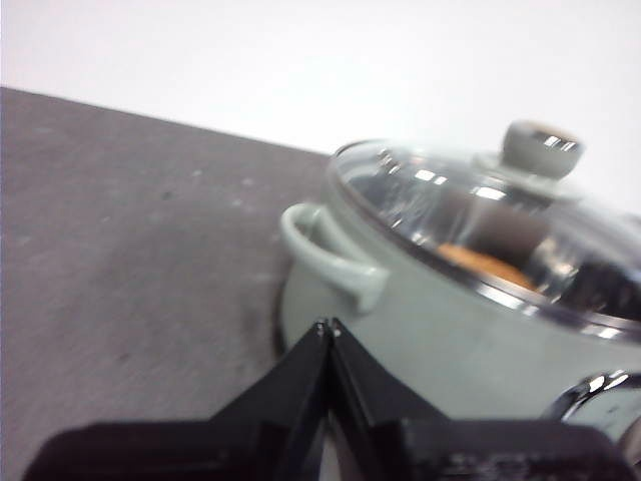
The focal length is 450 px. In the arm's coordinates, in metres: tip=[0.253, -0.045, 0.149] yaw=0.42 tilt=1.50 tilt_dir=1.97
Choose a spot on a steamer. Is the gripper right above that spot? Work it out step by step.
Steamer: pixel (431, 331)
Spot straight below the gripper: below the image
Gap right in the image ≈ 0.064 m
Gap up in the image ≈ 0.077 m
Image right, in the arm's axes = (cos(yaw), sin(yaw)) = (cos(0.42), sin(0.42)) = (0.913, 0.408)
Image up, in the arm's axes = (-sin(yaw), cos(yaw)) = (-0.408, 0.913)
Move = gap right * image right + gap up * image up = 0.064 * (0.913, 0.408) + 0.077 * (-0.408, 0.913) = (0.027, 0.096) m
New position = tip + move = (0.253, -0.045) + (0.027, 0.096) = (0.280, 0.051) m
Length of the move = sqrt(0.027^2 + 0.096^2) = 0.100 m
Lined up (within 0.02 m)? 0.100 >= 0.02, so no
